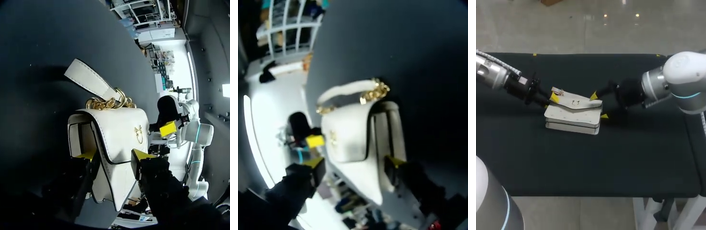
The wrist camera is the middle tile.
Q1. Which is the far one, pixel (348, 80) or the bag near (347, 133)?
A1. pixel (348, 80)

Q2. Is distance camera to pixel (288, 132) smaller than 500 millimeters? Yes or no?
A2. Yes

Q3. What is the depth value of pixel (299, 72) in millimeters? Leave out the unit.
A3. 2620

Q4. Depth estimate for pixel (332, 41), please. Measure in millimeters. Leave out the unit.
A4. 203

